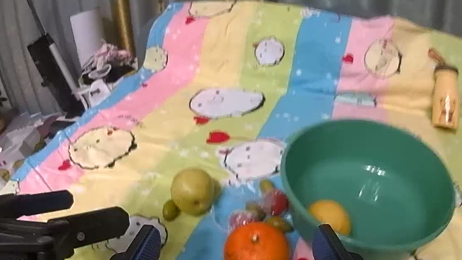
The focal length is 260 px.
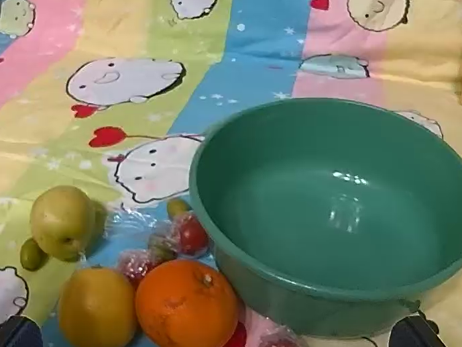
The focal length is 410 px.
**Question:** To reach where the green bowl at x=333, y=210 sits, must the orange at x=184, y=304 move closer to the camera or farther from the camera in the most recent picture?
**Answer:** farther

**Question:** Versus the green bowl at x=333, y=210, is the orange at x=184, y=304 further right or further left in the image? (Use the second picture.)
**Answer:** left

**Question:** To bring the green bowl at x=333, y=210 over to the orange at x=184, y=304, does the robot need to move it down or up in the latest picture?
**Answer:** down

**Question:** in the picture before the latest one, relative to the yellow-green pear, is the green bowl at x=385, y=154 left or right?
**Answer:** right

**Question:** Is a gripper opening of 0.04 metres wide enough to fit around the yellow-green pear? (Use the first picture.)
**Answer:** no

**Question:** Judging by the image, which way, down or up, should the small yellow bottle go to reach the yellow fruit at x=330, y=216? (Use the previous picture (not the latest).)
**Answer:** down

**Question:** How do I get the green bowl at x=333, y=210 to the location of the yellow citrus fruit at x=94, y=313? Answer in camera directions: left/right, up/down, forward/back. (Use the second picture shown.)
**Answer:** left by 0.176 metres, down by 0.060 metres, back by 0.114 metres

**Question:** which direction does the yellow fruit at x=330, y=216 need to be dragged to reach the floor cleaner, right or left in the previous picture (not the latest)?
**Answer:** left

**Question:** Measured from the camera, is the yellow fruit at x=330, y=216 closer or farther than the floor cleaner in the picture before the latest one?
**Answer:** closer

